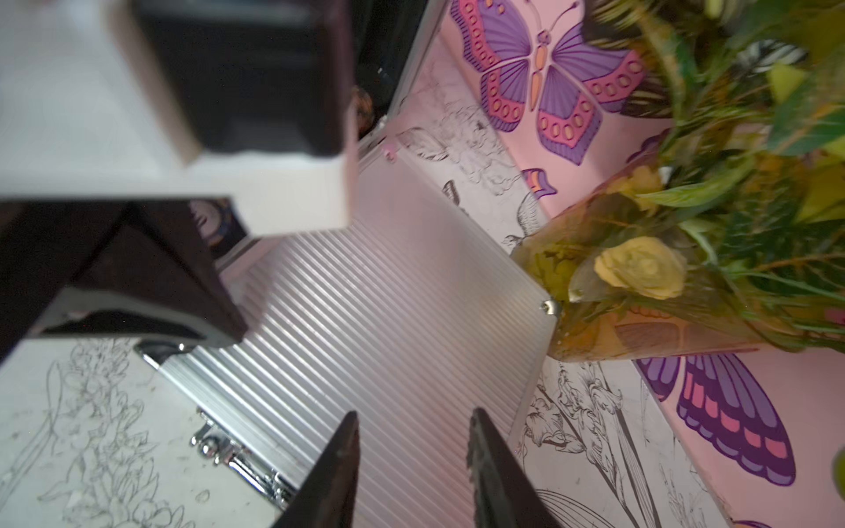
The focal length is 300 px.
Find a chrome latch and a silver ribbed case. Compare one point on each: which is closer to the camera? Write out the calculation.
Chrome latch: pixel (218, 446), depth ~ 17.5 cm
Silver ribbed case: pixel (400, 321), depth ~ 19.9 cm
Comparison: 17.5 < 19.9
Closer: chrome latch
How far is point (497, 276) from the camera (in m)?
0.25
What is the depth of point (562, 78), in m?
0.37
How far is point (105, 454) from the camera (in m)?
0.16
